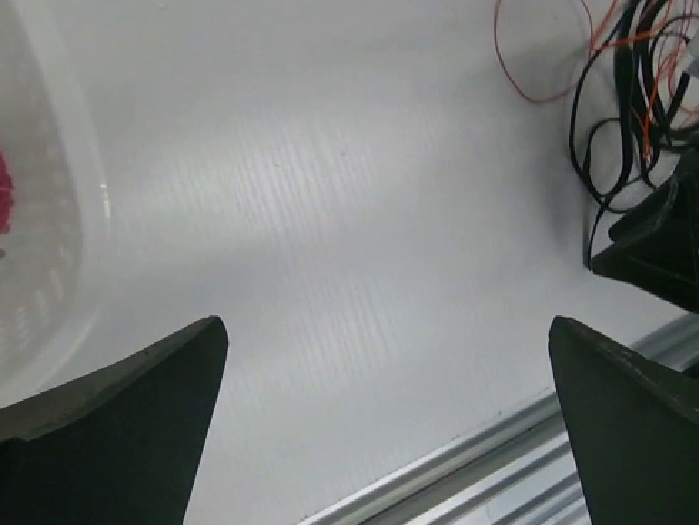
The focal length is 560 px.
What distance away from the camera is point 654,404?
0.285 ft

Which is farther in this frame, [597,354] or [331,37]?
[331,37]

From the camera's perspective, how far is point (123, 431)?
96 millimetres

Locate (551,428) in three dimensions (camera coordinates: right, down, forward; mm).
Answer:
(153, 127, 417)

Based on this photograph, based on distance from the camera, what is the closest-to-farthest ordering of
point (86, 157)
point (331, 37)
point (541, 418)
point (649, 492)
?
point (649, 492) → point (86, 157) → point (331, 37) → point (541, 418)

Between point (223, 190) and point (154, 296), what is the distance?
0.067 metres

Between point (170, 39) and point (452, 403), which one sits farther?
point (452, 403)

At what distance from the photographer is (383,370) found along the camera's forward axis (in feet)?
1.173

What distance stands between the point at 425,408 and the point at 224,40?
25.7cm

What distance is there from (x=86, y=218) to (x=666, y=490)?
0.652 ft

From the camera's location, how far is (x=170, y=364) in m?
0.115

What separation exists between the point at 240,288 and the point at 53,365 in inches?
4.69

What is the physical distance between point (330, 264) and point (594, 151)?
21.5cm

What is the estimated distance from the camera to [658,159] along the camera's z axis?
1.355ft

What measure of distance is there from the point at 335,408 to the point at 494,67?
9.53 inches

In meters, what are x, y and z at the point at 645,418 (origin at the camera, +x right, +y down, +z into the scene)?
(0.049, 0.026, 0.090)

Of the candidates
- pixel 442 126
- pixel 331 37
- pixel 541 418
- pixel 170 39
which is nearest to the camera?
pixel 170 39

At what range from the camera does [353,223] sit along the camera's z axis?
1.108ft

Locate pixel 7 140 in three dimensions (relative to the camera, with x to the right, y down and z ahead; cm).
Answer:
(-15.9, -5.7, 26.8)

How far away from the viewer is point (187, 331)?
132mm

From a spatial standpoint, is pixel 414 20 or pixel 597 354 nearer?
pixel 597 354

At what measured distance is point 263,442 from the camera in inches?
13.17

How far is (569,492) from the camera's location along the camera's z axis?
431 millimetres
